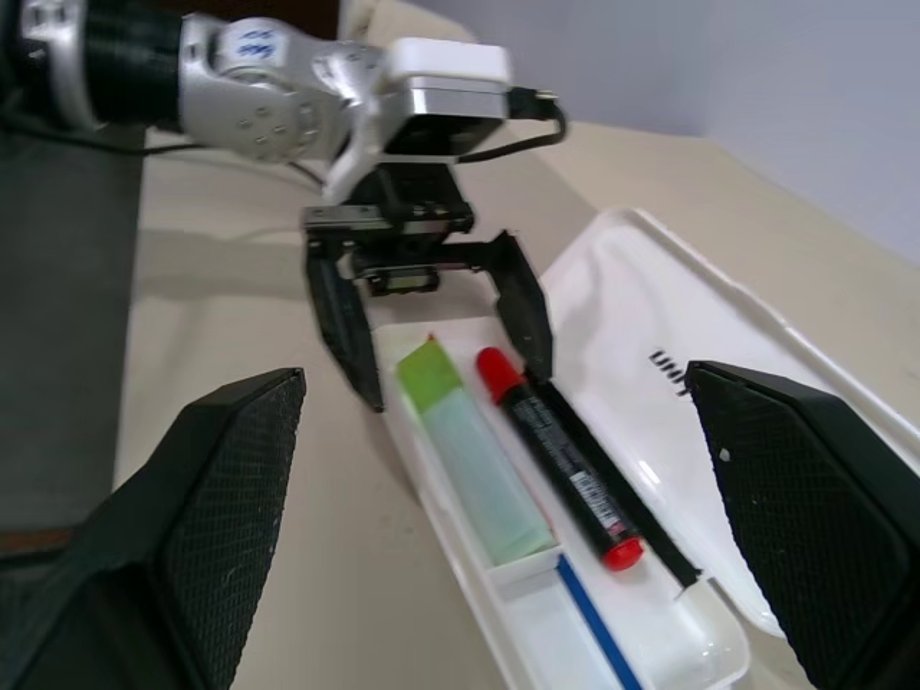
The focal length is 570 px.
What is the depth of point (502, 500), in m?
0.24
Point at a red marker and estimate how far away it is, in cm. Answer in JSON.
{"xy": [592, 506], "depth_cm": 23.7}
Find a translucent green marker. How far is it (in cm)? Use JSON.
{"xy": [506, 518], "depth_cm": 23.4}
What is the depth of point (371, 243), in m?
0.25
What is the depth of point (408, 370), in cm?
27.3
